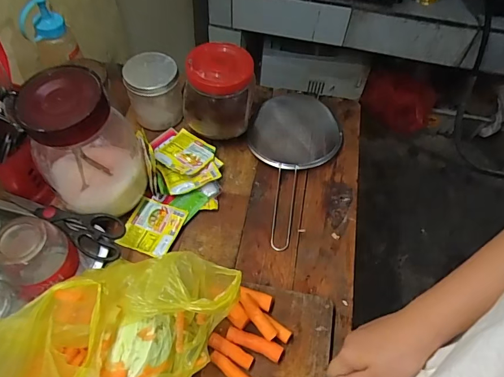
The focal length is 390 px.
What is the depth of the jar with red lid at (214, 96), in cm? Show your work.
Endpoints: (218, 41), (218, 140)
Physical size ≈ 16.0 cm
Apparent size = 140 - 41 = 99 px
Depth = focal length · physical size / apparent size = 390 · 16.0 / 99 = 63.0 cm
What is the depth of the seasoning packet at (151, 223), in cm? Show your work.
Endpoints: (165, 204), (140, 252)
Physical size ≈ 8.2 cm
Apparent size = √((165 - 140)² + (252 - 204)²) = 54 px
Depth = focal length · physical size / apparent size = 390 · 8.2 / 54 = 59.2 cm
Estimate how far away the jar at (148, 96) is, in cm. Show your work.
Endpoints: (152, 51), (152, 130)
Physical size ≈ 13.4 cm
Apparent size = 130 - 51 = 79 px
Depth = focal length · physical size / apparent size = 390 · 13.4 / 79 = 66.2 cm
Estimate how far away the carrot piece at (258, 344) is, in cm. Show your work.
Endpoints: (227, 329), (281, 355)
Physical size ≈ 7.2 cm
Apparent size = √((281 - 227)² + (355 - 329)²) = 60 px
Depth = focal length · physical size / apparent size = 390 · 7.2 / 60 = 46.8 cm
